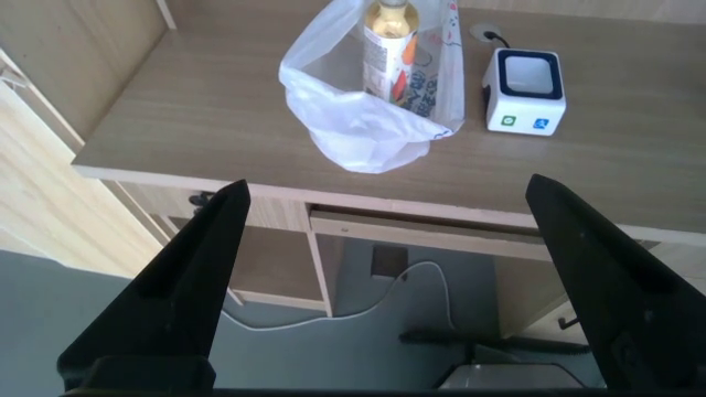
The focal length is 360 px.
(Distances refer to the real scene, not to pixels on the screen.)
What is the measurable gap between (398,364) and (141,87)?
0.895 meters

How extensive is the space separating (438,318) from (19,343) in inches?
47.90

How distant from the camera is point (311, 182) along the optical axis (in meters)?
0.478

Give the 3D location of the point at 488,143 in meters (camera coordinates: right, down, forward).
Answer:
(0.196, -0.090, 0.519)

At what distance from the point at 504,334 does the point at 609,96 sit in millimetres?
695

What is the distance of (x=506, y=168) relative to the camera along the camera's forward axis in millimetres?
495

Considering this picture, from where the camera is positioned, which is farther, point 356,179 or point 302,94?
point 356,179

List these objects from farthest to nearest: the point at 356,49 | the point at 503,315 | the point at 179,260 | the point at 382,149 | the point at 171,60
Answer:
the point at 503,315 → the point at 171,60 → the point at 356,49 → the point at 382,149 → the point at 179,260

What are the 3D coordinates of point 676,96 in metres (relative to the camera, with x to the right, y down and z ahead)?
(0.521, -0.177, 0.578)

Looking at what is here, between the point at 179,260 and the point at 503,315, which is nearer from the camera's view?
the point at 179,260

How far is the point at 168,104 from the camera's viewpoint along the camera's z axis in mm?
561

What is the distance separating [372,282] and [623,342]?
1.081 m

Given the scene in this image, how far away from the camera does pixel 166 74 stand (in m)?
0.601

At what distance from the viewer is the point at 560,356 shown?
1042 millimetres

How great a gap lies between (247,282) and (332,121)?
726 millimetres

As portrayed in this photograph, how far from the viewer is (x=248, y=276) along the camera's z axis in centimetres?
102.9

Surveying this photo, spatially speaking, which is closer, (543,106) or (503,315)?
(543,106)

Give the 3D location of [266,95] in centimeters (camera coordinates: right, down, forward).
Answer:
(-13.1, -17.5, 57.4)

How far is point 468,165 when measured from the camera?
1.629 feet

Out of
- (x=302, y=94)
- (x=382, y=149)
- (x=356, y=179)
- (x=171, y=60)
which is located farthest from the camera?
(x=171, y=60)

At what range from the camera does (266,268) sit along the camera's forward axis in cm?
104.2

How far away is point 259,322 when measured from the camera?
42.63 inches

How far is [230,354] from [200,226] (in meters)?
1.066
